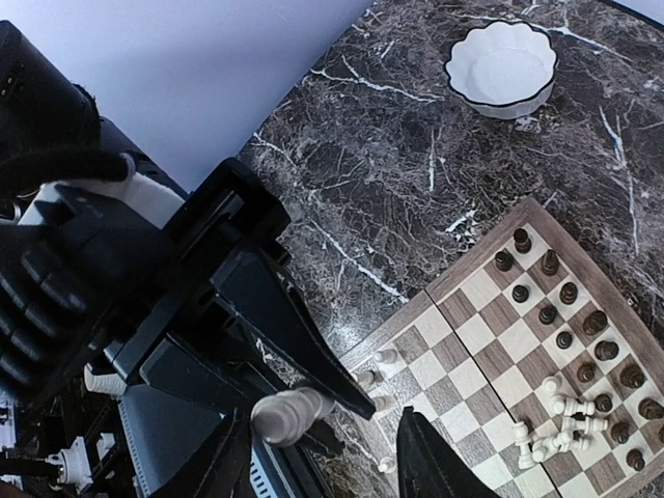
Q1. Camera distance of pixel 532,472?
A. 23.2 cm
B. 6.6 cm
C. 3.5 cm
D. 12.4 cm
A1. A. 23.2 cm

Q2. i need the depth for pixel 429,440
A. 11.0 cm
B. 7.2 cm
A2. B. 7.2 cm

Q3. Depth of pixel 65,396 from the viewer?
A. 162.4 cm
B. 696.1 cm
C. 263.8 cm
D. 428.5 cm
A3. C. 263.8 cm

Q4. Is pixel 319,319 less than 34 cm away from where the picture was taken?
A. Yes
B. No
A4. B. No

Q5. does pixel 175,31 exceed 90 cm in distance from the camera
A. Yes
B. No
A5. B. No

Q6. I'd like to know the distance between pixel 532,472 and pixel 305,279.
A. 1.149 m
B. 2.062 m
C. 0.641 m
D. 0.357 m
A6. D. 0.357 m

